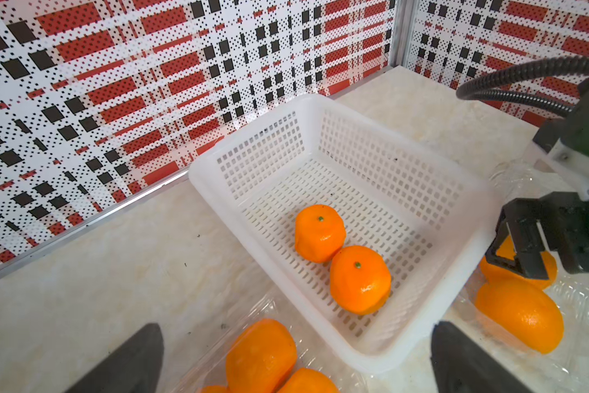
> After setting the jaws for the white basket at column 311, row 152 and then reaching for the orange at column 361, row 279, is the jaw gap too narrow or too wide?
too wide
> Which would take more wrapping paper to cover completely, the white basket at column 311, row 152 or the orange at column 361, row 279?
the white basket
